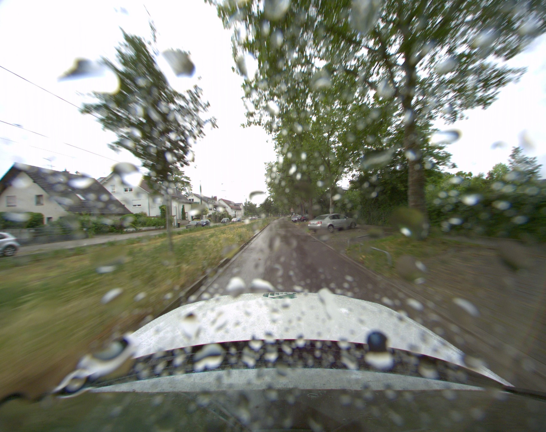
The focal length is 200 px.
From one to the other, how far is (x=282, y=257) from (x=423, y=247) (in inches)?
193

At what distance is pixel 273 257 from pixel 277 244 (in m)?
3.66

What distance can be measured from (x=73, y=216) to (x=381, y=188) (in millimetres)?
31560

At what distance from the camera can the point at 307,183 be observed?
107 ft

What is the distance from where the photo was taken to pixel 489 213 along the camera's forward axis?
8909 mm

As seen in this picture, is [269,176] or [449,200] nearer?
[449,200]

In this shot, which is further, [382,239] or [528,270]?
[382,239]

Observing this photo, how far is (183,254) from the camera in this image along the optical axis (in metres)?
5.96

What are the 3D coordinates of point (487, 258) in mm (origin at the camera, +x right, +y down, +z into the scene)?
(5745, 1166, 5566)

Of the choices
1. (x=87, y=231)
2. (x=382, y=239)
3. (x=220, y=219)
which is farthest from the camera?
(x=220, y=219)

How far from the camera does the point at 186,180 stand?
5.62 meters

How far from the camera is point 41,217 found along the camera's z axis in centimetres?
2194

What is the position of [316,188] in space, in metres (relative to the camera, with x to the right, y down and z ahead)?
(8.95, -5.88, 46.36)

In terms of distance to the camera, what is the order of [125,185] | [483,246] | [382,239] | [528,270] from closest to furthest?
[528,270], [483,246], [382,239], [125,185]

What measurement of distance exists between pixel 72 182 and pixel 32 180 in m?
4.25

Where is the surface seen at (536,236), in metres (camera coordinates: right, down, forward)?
(9.20, 0.77, 7.23)

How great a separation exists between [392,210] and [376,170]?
4425 mm

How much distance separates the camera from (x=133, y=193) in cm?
3905

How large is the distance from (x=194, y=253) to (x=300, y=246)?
562 cm

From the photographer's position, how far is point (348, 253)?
768cm

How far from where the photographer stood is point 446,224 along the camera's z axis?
36.4ft

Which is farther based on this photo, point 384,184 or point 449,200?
point 384,184

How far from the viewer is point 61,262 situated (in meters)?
8.20
